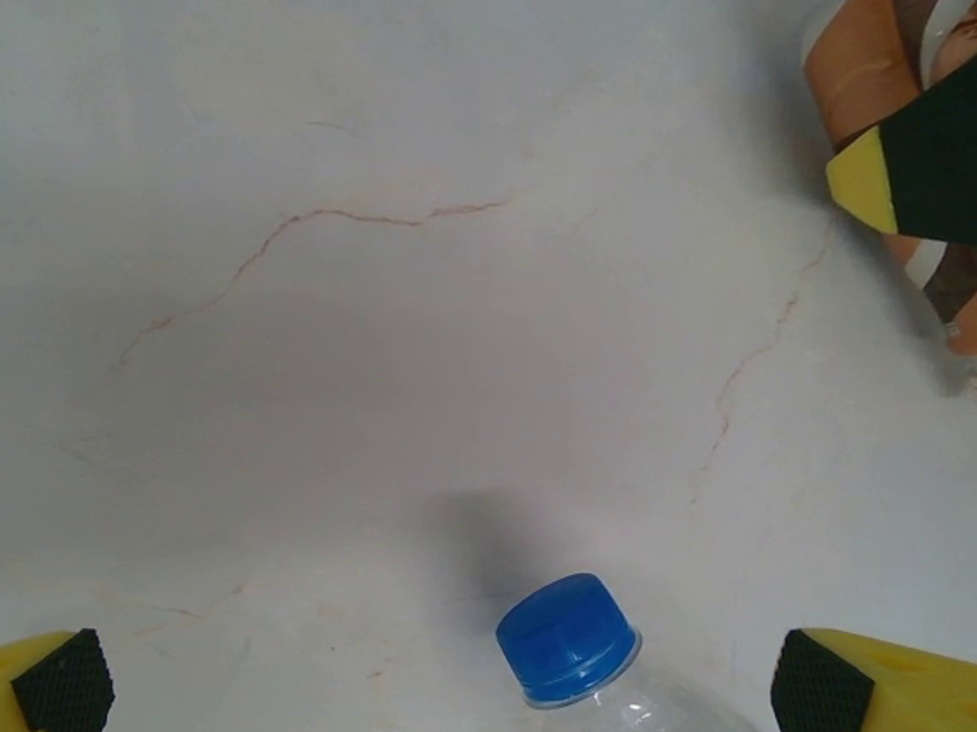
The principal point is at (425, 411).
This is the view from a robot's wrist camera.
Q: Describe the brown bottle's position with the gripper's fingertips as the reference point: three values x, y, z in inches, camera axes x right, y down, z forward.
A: [6.1, -5.8, 5.4]
